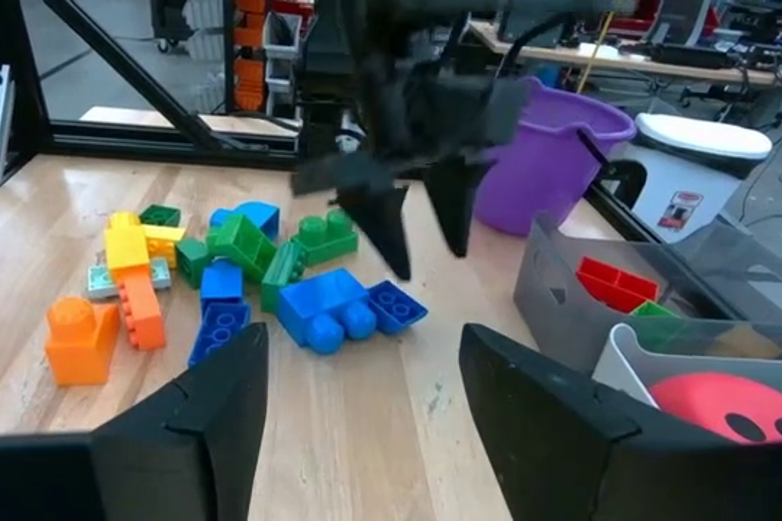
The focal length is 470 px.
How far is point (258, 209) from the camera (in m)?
0.470
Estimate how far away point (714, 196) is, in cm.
174.7
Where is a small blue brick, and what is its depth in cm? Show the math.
Pixel: (223, 275)
Opposite edges: (202, 287), (242, 287)
Apparent size = 242 - 202 = 40 px
Real size: about 3.1 cm
Distance from the camera = focal length * real size / apparent size = 470 * 3.1 / 40 = 36.4 cm
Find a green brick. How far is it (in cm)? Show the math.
Pixel: (326, 236)
Opposite edges: (317, 216), (332, 258)
Apparent size = sqrt((332 - 317)^2 + (258 - 216)^2) = 45 px
Real size: about 4.2 cm
Distance from the camera = focal length * real size / apparent size = 470 * 4.2 / 45 = 43.9 cm
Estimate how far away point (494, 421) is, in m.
0.089
